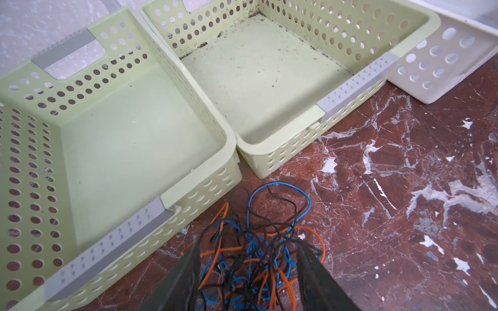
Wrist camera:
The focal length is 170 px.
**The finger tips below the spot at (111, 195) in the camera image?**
yes

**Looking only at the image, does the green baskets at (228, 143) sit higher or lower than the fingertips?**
higher

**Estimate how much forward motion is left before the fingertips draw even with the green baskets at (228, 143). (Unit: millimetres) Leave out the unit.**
51

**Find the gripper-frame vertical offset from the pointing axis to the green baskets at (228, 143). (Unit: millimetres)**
up 39

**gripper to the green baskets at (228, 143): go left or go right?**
left

